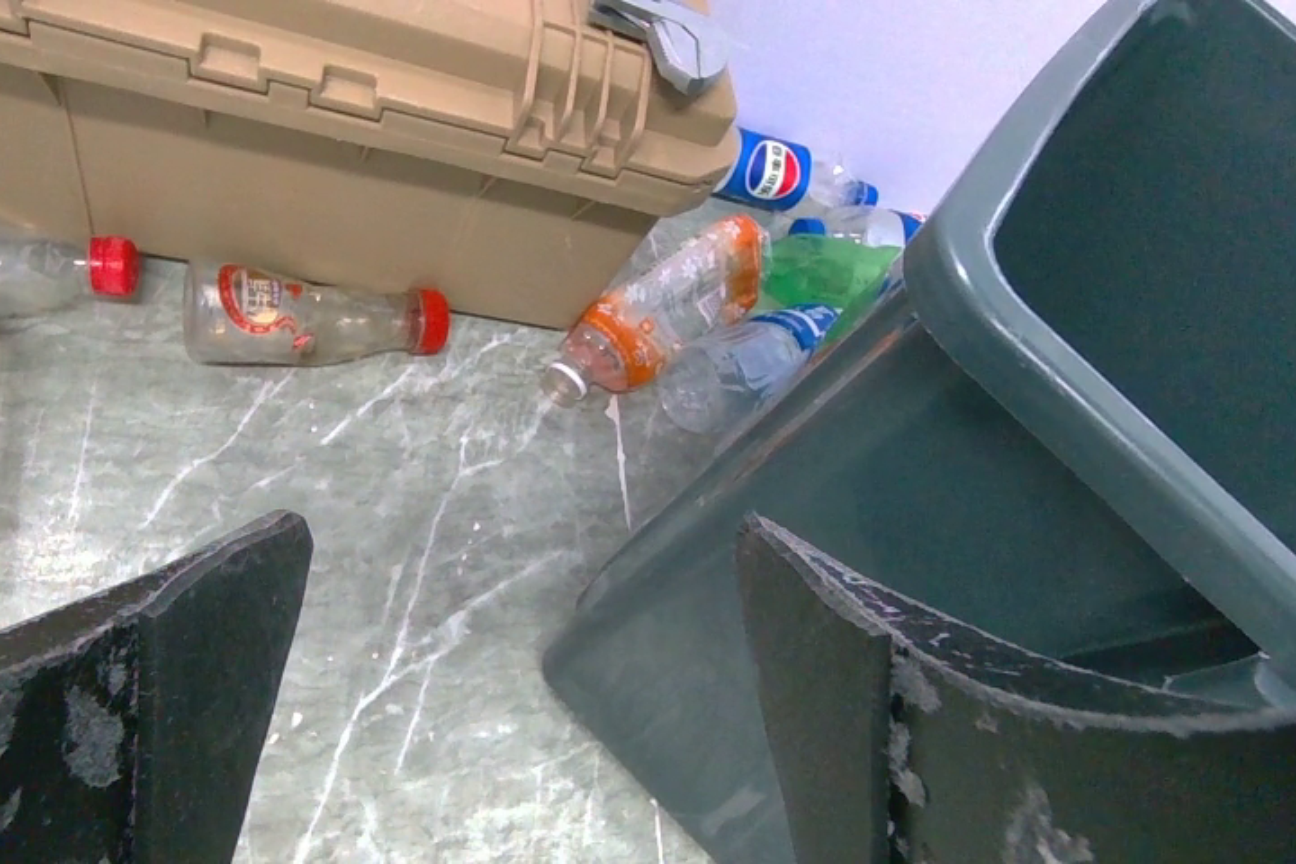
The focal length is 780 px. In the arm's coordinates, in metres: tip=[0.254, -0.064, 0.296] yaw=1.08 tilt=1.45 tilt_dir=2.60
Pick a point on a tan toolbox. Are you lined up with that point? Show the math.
Tan toolbox: at (332, 108)
Going straight down, the gripper lands at: (325, 759)
Offset right in the picture ≈ -0.058 m
Offset up in the picture ≈ 0.243 m
Picture right, in the arm's axes = (cos(yaw), sin(yaw)) = (cos(1.08), sin(1.08)) = (0.471, 0.882)
Picture up, in the arm's axes = (-sin(yaw), cos(yaw)) = (-0.882, 0.471)
Move = offset right × picture right + offset up × picture up = -0.058 × (0.471, 0.882) + 0.243 × (-0.882, 0.471) = (-0.242, 0.063) m
New position = tip + move = (0.254, -0.064) + (-0.242, 0.063) = (0.012, -0.001) m
Distance to move = √((-0.242)² + 0.063²) = 0.250 m
Lined up (within 0.02 m)? 0.250 ≥ 0.02, so no
